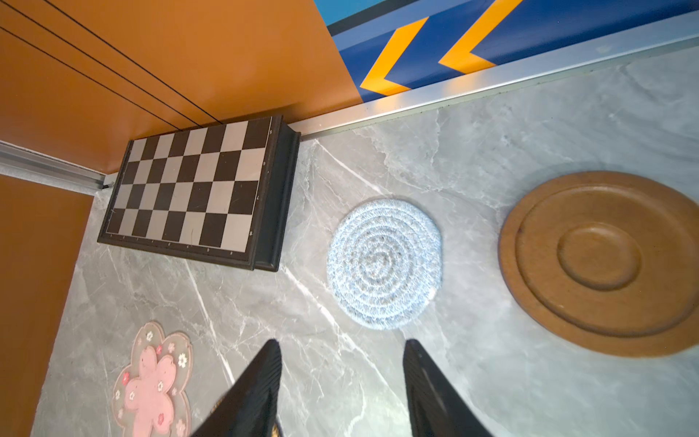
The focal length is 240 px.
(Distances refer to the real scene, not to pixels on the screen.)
* **est. distance the spot at column 540, row 183 to the spot at column 566, row 346:** 107 millimeters
* **the spot at column 540, row 183 compared to the spot at column 195, row 386, nearer:** the spot at column 540, row 183
* **lens-to-spot at column 350, row 222 distance:** 242 millimeters
* **the spot at column 366, row 59 depth (from camera):** 247 millimeters
